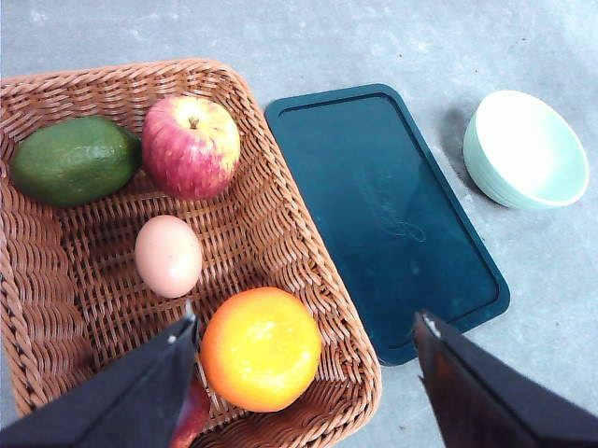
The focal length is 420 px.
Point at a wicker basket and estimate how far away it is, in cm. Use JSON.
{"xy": [78, 307], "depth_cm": 29.1}
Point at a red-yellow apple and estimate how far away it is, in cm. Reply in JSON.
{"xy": [190, 137], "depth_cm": 29.1}
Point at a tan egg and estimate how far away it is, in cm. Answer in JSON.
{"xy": [166, 245], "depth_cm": 28.8}
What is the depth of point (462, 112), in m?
0.512
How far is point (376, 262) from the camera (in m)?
0.388
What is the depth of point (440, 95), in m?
0.512
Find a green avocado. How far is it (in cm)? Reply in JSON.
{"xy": [73, 162], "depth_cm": 28.0}
